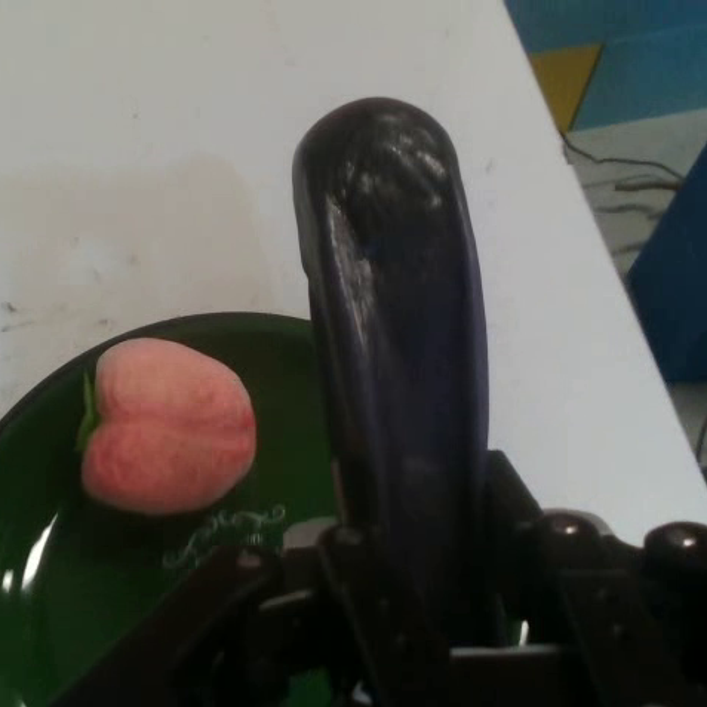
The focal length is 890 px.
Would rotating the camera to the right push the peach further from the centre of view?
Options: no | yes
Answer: yes
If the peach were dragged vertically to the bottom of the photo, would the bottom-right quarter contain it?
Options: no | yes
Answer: no
